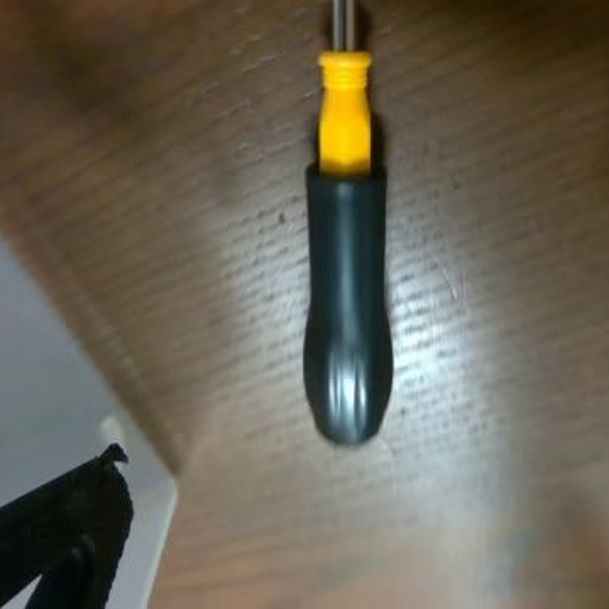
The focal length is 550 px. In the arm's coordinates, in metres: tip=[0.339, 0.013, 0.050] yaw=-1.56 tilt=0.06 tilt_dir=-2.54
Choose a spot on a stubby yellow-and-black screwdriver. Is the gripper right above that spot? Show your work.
Stubby yellow-and-black screwdriver: pixel (347, 335)
Spot straight below the gripper: (379, 352)
Gap right in the image ≈ -0.008 m
Gap up in the image ≈ 0.005 m
Image right, in the arm's axes = (cos(yaw), sin(yaw)) = (cos(-1.56), sin(-1.56)) = (0.011, -1.000)
Image up, in the arm's axes = (-sin(yaw), cos(yaw)) = (1.000, 0.011)
Move = gap right × image right + gap up × image up = -0.008 × (0.011, -1.000) + 0.005 × (1.000, 0.011) = (0.005, 0.008) m
Goal = tip + move = (0.339, 0.013) + (0.005, 0.008) = (0.344, 0.021) m
Length of the move = √(0.005² + 0.008²) = 0.009 m
Lined up (within 0.02 m)? 0.009 < 0.02, so yes
